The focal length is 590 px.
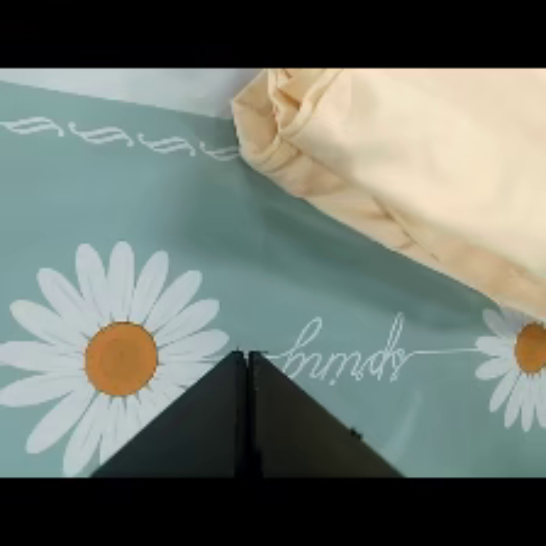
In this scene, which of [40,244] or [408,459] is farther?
[408,459]

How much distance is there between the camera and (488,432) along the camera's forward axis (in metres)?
0.425

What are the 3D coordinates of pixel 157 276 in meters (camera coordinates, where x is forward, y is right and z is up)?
(0.310, -0.051, 0.003)

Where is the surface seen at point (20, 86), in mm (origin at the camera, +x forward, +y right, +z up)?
(280, -112, 94)

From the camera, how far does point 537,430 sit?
1.475 ft

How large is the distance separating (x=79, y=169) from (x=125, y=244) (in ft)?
0.144

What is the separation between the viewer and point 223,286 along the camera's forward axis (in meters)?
0.327

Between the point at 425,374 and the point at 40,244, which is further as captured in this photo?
the point at 425,374

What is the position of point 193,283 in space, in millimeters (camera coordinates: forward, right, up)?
(319, -33, -1)

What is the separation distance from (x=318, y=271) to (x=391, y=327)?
0.067 m

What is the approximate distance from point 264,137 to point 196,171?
0.041m

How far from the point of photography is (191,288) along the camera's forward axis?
0.319 meters

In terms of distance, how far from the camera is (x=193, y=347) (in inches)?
12.57

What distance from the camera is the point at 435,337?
15.76 inches

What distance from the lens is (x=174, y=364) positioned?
1.030 ft

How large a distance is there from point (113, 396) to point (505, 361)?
290mm

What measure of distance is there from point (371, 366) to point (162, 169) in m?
0.181

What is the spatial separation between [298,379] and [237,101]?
164 mm

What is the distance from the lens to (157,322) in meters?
0.310

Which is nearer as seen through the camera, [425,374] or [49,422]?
[49,422]

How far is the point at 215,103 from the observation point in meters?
0.325
